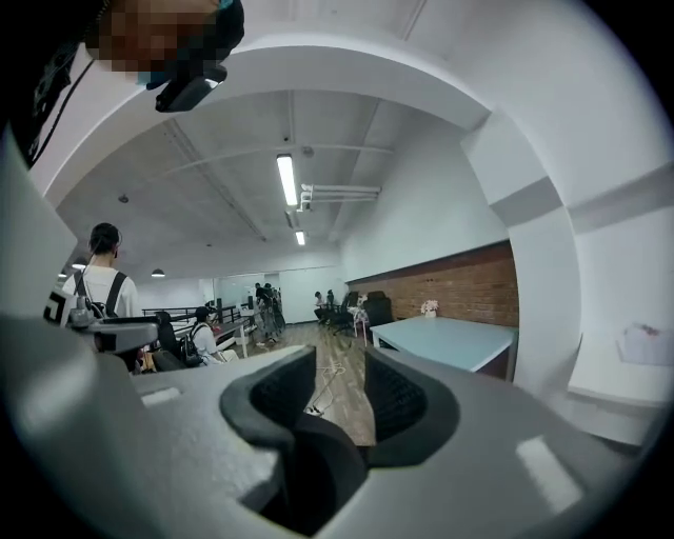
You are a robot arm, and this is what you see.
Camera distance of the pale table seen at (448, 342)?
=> 0.99 m from the camera.
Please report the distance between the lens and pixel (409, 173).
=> Close to 1.75 m.
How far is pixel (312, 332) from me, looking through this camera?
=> I'd estimate 4.72 m.
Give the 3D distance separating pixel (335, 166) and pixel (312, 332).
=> Around 4.41 m.
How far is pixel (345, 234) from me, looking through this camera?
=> About 5.14 m from the camera.
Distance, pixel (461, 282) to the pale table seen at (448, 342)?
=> ~0.70 m
